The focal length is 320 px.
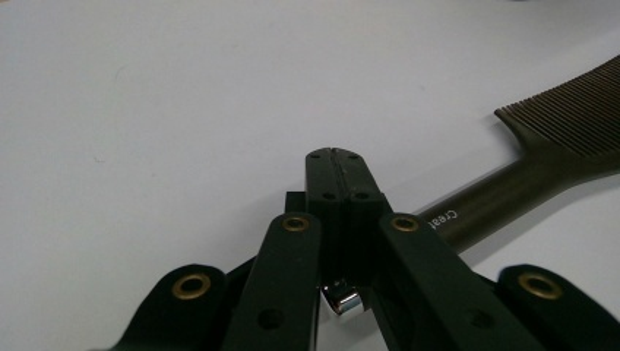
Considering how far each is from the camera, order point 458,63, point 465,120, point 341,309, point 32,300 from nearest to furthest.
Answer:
point 341,309, point 32,300, point 465,120, point 458,63

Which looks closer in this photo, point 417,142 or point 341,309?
point 341,309

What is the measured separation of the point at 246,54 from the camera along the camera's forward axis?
0.185 meters

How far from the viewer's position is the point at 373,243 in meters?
0.077

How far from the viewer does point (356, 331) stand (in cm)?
10.5

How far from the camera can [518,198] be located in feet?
0.384

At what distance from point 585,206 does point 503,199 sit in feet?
0.131

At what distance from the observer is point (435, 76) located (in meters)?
0.168

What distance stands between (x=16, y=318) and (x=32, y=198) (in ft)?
0.172

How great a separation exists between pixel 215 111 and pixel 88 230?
77 millimetres

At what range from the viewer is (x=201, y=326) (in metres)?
0.051

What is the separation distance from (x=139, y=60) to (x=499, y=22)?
216 millimetres

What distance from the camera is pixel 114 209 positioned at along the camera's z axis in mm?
136

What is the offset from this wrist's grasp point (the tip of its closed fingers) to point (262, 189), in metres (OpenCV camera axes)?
(-0.030, 0.004, 0.026)

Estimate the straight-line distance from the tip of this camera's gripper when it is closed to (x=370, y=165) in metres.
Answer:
0.034

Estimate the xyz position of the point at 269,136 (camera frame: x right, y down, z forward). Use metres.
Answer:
(-0.019, -0.019, 0.152)

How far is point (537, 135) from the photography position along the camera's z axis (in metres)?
0.135

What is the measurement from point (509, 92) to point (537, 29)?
5.9cm

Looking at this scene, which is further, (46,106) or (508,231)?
(46,106)

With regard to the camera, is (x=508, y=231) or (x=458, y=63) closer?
(x=508, y=231)

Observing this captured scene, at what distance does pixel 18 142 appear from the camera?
0.522 ft

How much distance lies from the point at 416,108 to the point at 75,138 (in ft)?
0.562

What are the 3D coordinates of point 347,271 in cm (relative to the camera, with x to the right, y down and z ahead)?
(1.0, 2.5, 8.2)

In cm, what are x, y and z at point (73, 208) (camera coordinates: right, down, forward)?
(-10.3, 1.4, 13.7)

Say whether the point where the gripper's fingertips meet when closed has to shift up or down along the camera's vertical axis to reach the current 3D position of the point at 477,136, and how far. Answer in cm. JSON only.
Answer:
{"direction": "up", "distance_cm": 2.0}

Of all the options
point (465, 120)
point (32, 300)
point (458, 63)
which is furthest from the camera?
point (458, 63)

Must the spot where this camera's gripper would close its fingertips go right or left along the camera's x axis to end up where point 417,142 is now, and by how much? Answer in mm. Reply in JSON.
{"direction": "right", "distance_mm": 39}
